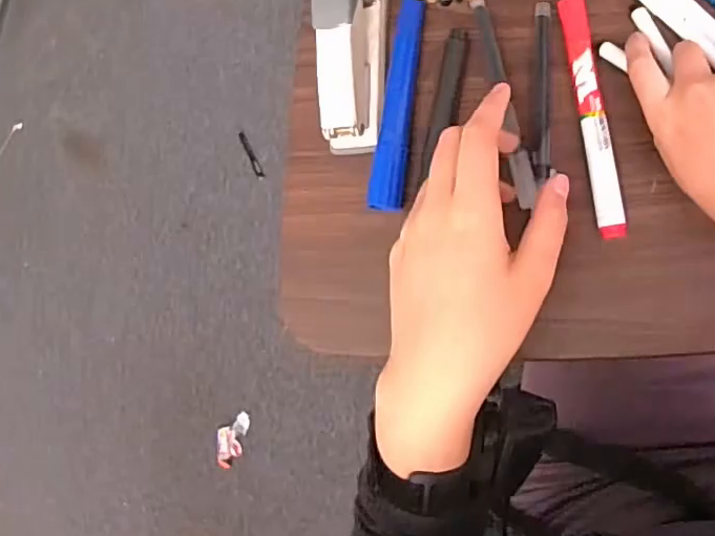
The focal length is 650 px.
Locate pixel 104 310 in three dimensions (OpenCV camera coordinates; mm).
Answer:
(-610, 127, 1475)

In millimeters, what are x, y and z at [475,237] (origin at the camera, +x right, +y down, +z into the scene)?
(51, -13, 278)

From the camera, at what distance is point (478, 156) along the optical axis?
0.947 ft

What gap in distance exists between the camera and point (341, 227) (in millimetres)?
404

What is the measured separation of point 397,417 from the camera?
0.986ft

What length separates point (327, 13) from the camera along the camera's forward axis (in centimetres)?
36.7

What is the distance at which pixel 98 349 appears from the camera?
148.0cm

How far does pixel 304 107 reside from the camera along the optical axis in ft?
1.369

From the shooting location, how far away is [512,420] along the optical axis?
316mm

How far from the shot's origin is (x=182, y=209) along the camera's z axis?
54.41 inches

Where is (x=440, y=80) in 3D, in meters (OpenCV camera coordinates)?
(0.049, -0.113, 0.376)

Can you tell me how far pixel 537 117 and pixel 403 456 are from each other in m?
0.200

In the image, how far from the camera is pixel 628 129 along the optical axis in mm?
342
